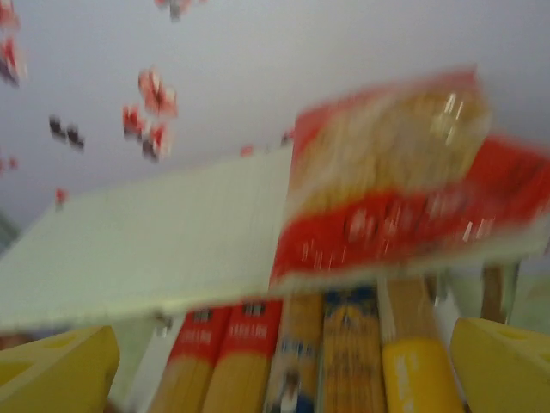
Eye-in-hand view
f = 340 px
**Question:** Which one is farther, camera-wise: the spot at pixel (x=381, y=42) or the spot at pixel (x=125, y=40)?
**Answer:** The spot at pixel (x=125, y=40) sits farther back.

**Question:** Is the distance from the camera to the spot at pixel (x=217, y=218) greater than the distance to the spot at pixel (x=26, y=233)? Write 1 for yes and 0 for no.
**Answer:** 0

**Question:** how far is it the spot at pixel (x=26, y=233) to the spot at pixel (x=276, y=380)
**Answer:** My estimate is 36.2 cm.

**Question:** Judging by depth only, is the spot at pixel (x=303, y=280) nearer to the viewer than the spot at pixel (x=276, y=380)? Write 1 for yes and 0 for no.
**Answer:** 1

**Question:** Compute the depth of the spot at pixel (x=272, y=46) in camera coordinates.
**Answer:** Somewhere near 41.3 cm.

